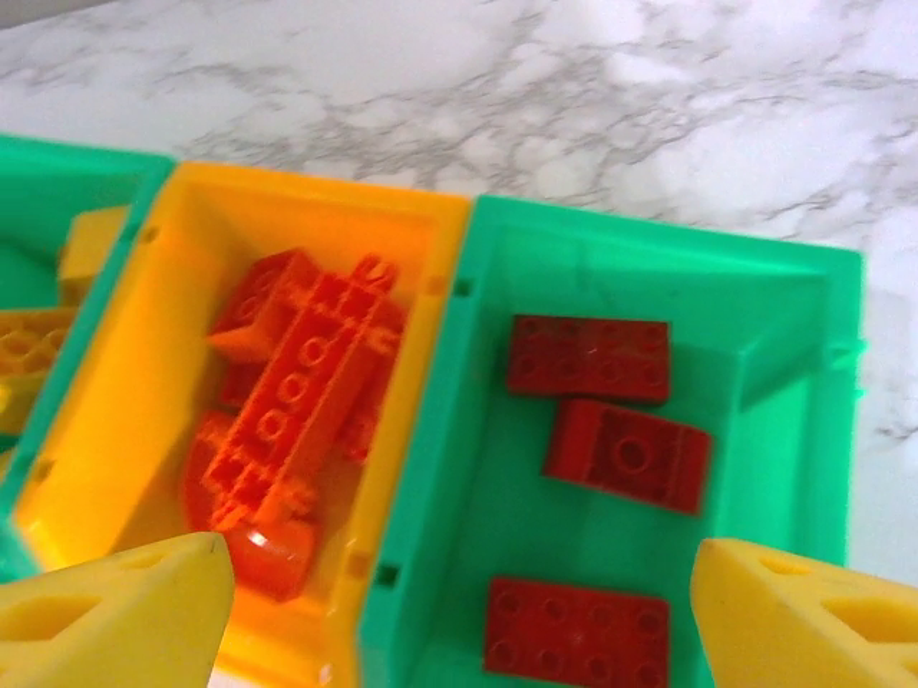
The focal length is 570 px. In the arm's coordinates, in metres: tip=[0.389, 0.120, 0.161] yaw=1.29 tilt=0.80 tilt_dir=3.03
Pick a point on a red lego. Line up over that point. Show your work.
Red lego: pixel (562, 634)
Going straight down, the gripper lands at: (522, 561)
Gap right in the image ≈ 0.014 m
Gap up in the image ≈ -0.024 m
Image right, in the arm's axes = (cos(yaw), sin(yaw)) = (cos(1.29), sin(1.29)) = (0.277, 0.961)
Image up, in the arm's axes = (-sin(yaw), cos(yaw)) = (-0.961, 0.277)
Move = gap right * image right + gap up * image up = 0.014 * (0.277, 0.961) + (-0.024) * (-0.961, 0.277) = (0.027, 0.007) m
New position = tip + move = (0.389, 0.120) + (0.027, 0.007) = (0.416, 0.127) m
Distance to move = sqrt(0.027^2 + 0.007^2) = 0.028 m
Lined up to begin with (within 0.02 m)? 0.028 >= 0.02, so no
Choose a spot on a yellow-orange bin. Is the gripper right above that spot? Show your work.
Yellow-orange bin: pixel (101, 495)
Going straight down, the gripper lands at: (522, 561)
Gap right in the image ≈ -0.148 m
Gap up in the image ≈ 0.021 m
Image right, in the arm's axes = (cos(yaw), sin(yaw)) = (cos(1.29), sin(1.29)) = (0.277, 0.961)
Image up, in the arm's axes = (-sin(yaw), cos(yaw)) = (-0.961, 0.277)
Move = gap right * image right + gap up * image up = -0.148 * (0.277, 0.961) + 0.021 * (-0.961, 0.277) = (-0.061, -0.136) m
New position = tip + move = (0.389, 0.120) + (-0.061, -0.136) = (0.328, -0.016) m
Distance to move = sqrt((-0.061)^2 + (-0.136)^2) = 0.149 m
Lined up (within 0.02 m)? 0.149 >= 0.02, so no
